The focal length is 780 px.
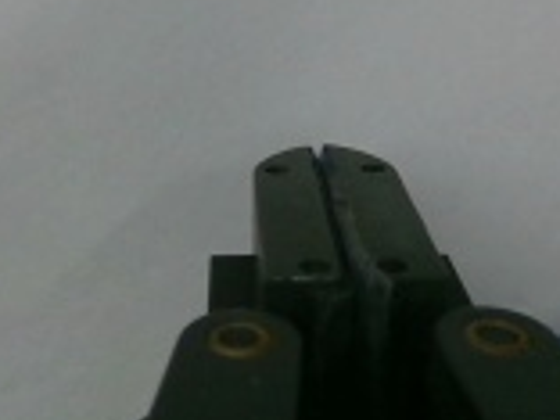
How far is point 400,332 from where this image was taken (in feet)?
0.247

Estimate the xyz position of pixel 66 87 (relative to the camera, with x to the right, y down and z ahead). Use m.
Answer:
(-0.036, -0.021, 0.130)

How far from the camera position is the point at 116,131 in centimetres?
12.8

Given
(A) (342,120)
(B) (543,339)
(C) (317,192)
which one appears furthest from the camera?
(A) (342,120)

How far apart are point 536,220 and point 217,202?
0.159 ft

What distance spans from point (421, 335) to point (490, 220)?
47mm

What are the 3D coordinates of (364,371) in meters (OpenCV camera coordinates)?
(0.008, 0.016, 0.078)

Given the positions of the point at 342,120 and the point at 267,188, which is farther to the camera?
the point at 342,120

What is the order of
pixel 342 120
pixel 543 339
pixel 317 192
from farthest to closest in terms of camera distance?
pixel 342 120, pixel 317 192, pixel 543 339

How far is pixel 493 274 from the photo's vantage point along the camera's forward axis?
0.383 feet

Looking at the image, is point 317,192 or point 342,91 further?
point 342,91

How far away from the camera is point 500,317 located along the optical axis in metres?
0.073

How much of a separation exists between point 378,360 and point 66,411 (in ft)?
0.212

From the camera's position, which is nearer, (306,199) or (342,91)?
(306,199)

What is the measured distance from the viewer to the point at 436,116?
0.122 metres

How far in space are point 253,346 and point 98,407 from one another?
0.061 metres

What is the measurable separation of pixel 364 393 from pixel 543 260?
50 millimetres

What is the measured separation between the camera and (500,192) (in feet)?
0.389

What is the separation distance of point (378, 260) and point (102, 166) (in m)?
0.065

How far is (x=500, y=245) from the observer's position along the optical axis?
0.385 ft

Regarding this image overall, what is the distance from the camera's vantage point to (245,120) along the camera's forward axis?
12.6 cm

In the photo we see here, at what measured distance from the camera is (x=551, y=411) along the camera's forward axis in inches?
2.44

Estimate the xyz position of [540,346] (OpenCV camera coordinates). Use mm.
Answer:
(23, 12, 70)
